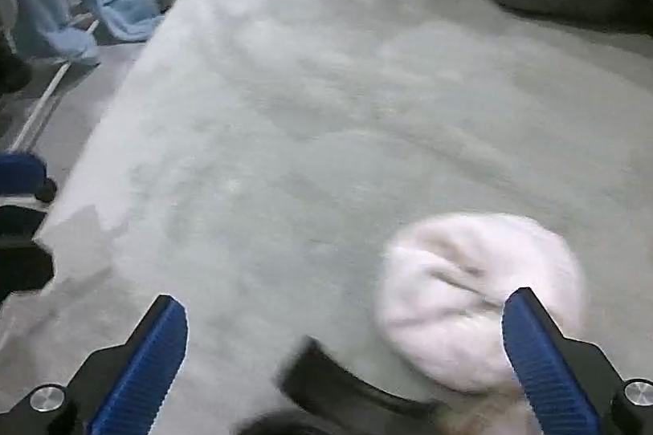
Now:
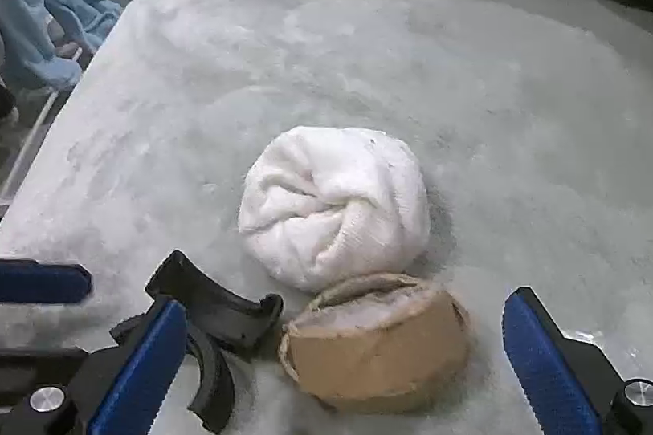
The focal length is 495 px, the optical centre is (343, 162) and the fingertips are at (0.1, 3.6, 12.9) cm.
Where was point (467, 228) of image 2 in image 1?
[595, 319]
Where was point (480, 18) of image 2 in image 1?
[585, 80]
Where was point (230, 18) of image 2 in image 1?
[320, 38]
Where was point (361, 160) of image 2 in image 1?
[537, 265]
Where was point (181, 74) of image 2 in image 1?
[267, 98]
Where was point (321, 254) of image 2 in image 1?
[491, 362]
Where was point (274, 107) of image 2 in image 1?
[389, 159]
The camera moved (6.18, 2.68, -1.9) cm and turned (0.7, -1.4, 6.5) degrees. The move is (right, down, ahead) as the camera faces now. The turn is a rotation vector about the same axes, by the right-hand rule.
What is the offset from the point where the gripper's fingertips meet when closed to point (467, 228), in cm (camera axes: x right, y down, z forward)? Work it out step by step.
In image 1: (595, 319)
Lens distortion: too large to triangulate
Estimated depth ≈ 18.2 cm
Right of the camera ≈ 4.7 cm
Down from the camera ≈ 2.5 cm
From the fingertips = (right, down, depth) - fingertips = (4.7, 2.5, 18.2) - (0.1, 3.6, 12.9) = (4.6, -1.1, 5.3) cm
If I closed now, would that point be between the fingertips? no
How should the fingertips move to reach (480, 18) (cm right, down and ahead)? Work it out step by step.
In image 1: (585, 80)
Lens distortion: too large to triangulate
Estimated depth ≈ 28.0 cm
Right of the camera ≈ 8.2 cm
Down from the camera ≈ -8.7 cm
From the fingertips = (right, down, depth) - fingertips = (8.2, -8.7, 28.0) - (0.1, 3.6, 12.9) = (8.1, -12.3, 15.1) cm
If I closed now, would that point be between the fingertips? no
